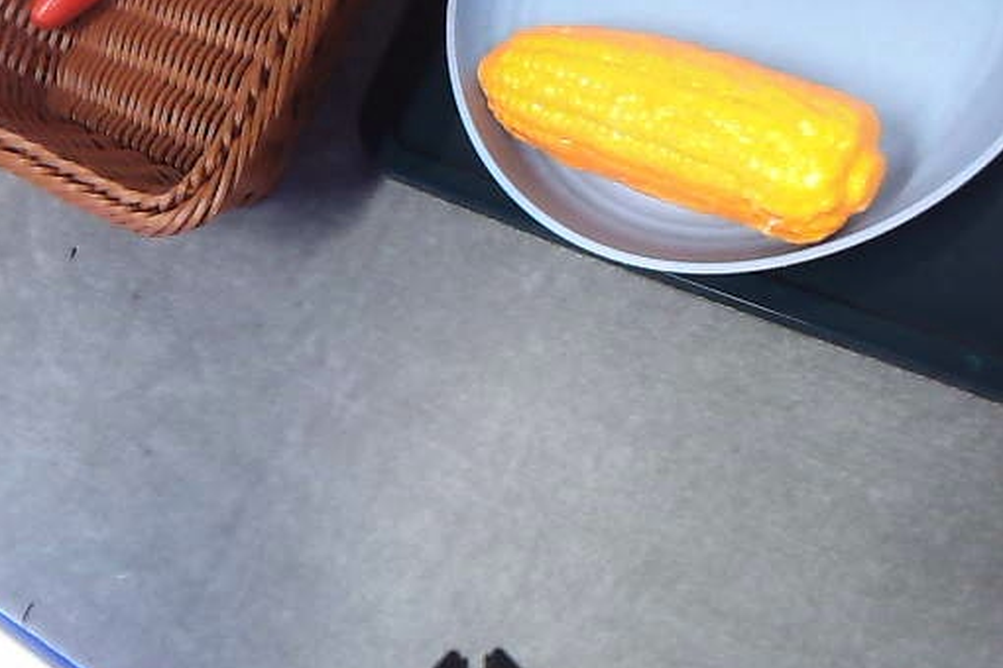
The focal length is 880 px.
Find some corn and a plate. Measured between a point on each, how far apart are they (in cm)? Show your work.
Corn: pixel (683, 128), depth ~ 26.3 cm
Plate: pixel (986, 73), depth ~ 26.9 cm
Gap in the image plane ~ 9.5 cm
Depth gap = 26.9 - 26.3 = 0.6 cm
Total distance = sqrt(gap in the image plane**2 + depth gap**2) = sqrt(9.5**2 + 0.6**2) = 9.5 cm
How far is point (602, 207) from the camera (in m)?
0.31
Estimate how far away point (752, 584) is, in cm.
28.0
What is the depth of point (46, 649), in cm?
36.9
